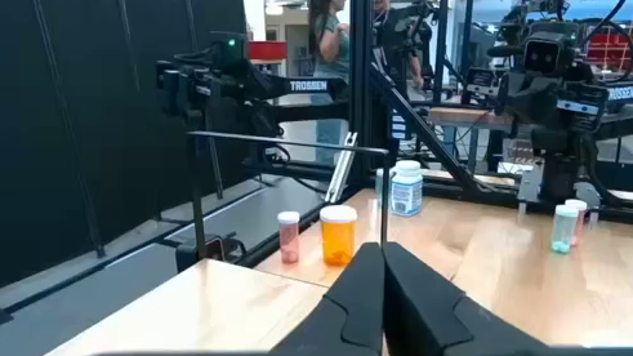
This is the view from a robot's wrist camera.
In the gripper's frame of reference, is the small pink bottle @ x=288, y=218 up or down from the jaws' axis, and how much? Down by 0.158 metres
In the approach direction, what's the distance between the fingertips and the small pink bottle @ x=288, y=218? Approximately 0.384 metres
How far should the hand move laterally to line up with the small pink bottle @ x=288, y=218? Left by 0.089 metres
